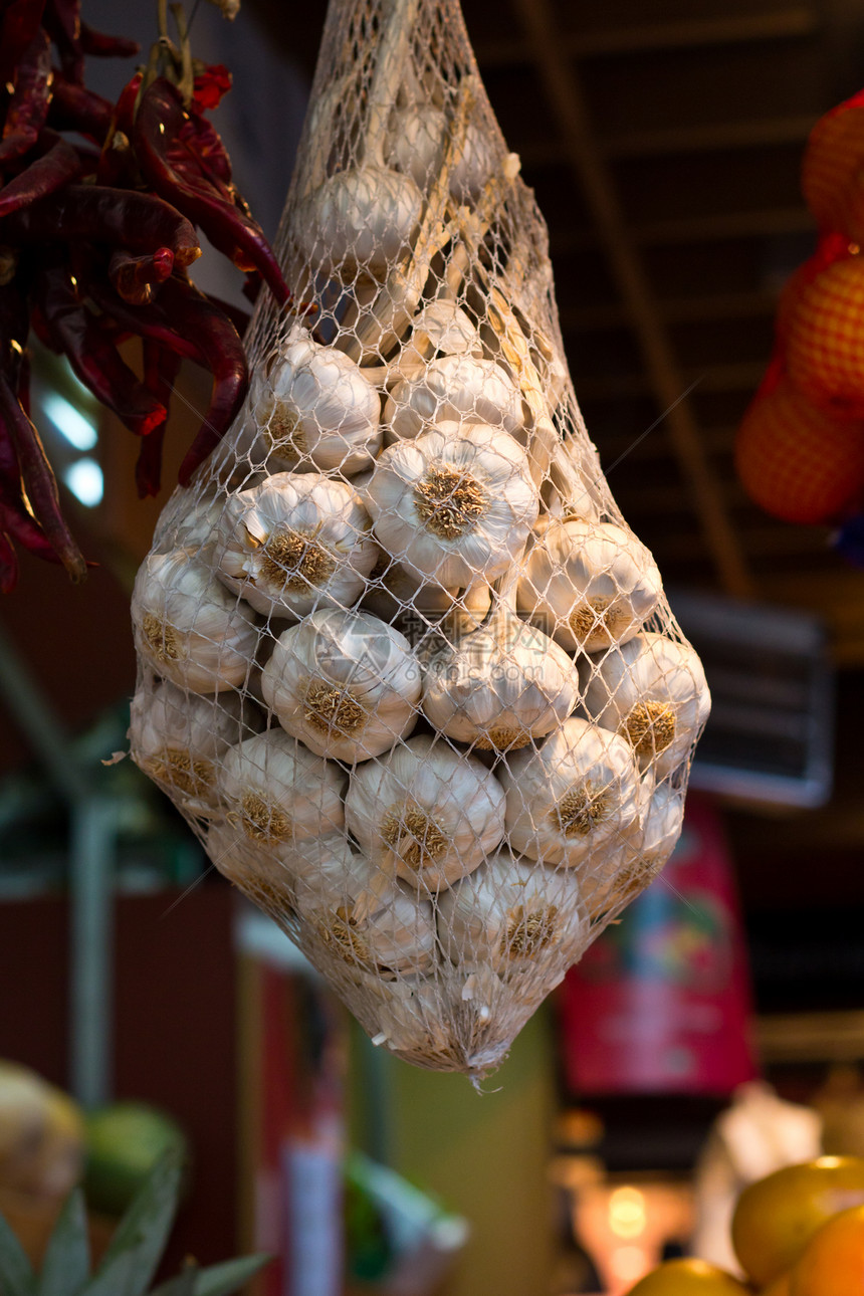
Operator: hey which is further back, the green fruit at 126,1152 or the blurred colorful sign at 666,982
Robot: blurred colorful sign
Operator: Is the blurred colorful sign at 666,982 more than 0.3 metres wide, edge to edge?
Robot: no
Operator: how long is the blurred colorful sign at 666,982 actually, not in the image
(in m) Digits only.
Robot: 0.343
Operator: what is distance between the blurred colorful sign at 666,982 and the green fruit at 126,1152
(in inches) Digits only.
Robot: 37.3
